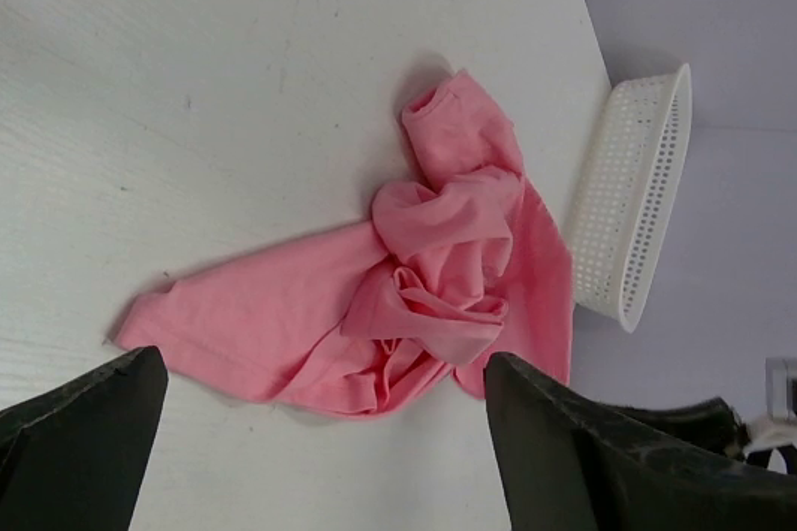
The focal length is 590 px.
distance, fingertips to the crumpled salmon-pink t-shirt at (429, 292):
0.260 meters
